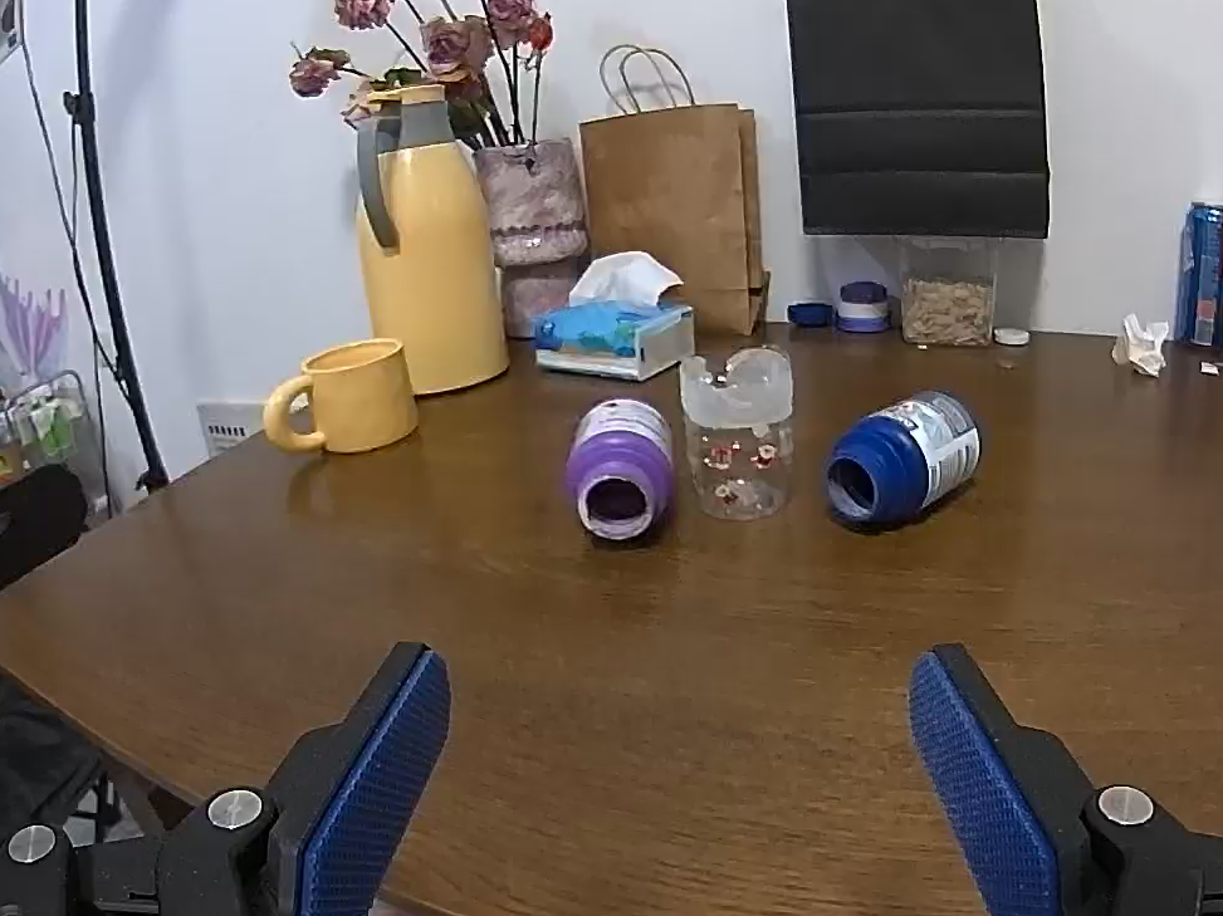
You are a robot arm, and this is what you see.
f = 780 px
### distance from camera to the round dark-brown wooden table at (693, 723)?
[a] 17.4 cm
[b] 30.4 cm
[b] 30.4 cm

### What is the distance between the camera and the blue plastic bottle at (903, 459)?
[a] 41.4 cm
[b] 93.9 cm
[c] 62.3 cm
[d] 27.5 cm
[a] 41.4 cm

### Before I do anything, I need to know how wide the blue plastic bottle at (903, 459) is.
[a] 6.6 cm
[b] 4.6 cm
[a] 6.6 cm

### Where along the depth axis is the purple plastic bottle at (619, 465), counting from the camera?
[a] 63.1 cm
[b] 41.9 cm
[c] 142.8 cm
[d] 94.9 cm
[b] 41.9 cm

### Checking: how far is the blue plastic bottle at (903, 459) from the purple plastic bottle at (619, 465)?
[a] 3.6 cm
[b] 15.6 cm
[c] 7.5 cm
[b] 15.6 cm

